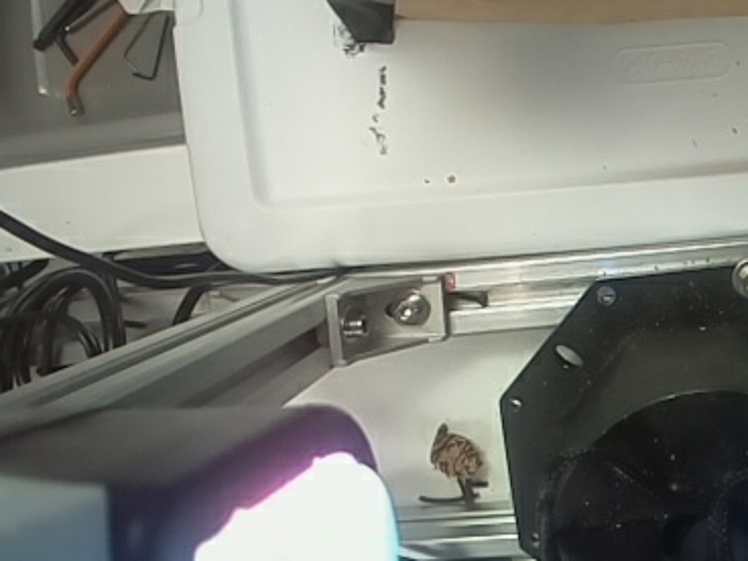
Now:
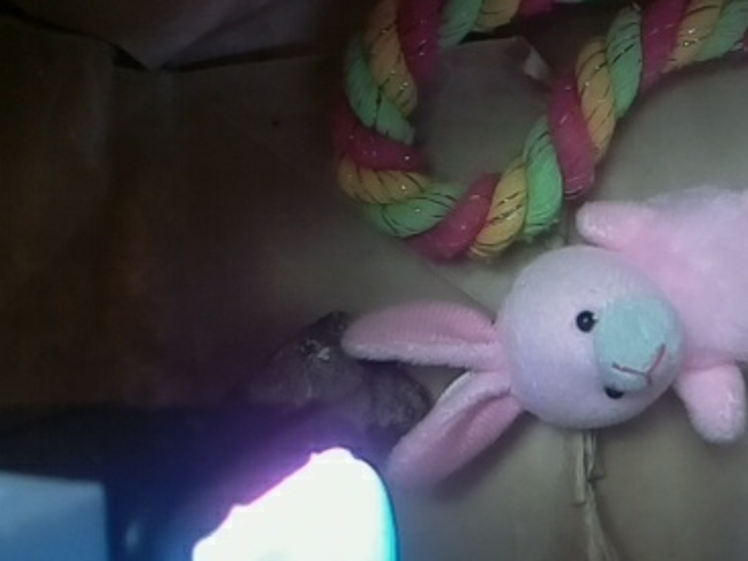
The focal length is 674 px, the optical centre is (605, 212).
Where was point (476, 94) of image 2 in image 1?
out of view
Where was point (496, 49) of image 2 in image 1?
out of view
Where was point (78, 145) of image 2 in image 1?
out of view
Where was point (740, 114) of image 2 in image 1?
out of view
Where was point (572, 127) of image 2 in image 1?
out of view
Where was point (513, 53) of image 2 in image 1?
out of view
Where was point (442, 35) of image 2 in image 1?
out of view
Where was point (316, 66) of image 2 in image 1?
out of view
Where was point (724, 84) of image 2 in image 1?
out of view
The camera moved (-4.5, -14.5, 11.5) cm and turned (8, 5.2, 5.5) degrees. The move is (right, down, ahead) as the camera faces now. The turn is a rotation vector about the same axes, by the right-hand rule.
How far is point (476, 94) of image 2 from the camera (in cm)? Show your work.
Same point in image 1: out of view, so can't triangulate
Depth ≈ 15.9 cm
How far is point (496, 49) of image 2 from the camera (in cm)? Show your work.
Same point in image 1: out of view, so can't triangulate
Depth ≈ 15.3 cm
